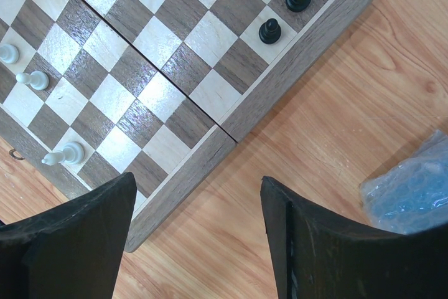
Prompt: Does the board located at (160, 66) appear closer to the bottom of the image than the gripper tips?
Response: no

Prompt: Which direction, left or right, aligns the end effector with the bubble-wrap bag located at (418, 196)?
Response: right

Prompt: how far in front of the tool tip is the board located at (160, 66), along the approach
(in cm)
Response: 10.1

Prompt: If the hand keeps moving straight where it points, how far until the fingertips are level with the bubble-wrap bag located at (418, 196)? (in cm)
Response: 1.0

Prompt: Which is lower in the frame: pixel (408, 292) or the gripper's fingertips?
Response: pixel (408, 292)

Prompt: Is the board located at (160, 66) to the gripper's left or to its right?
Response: left

